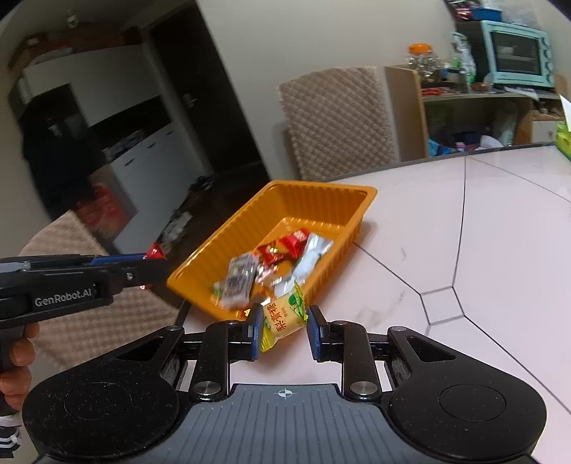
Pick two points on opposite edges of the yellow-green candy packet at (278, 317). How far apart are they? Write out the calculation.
Physical size ≈ 2.1 cm
Opposite edges: (269, 303), (290, 334)
Apparent size = √((290 − 269)² + (334 − 303)²) = 37 px
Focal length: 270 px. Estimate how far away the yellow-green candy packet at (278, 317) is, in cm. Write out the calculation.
Depth = focal length × physical size / apparent size = 270 × 2.1 / 37 = 15.3 cm
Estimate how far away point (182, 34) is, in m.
2.024
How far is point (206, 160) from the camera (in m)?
3.033
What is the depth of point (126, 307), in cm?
75.4
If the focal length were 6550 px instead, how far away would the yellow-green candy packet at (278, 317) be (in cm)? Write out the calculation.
Depth = focal length × physical size / apparent size = 6550 × 2.1 / 37 = 371.8 cm
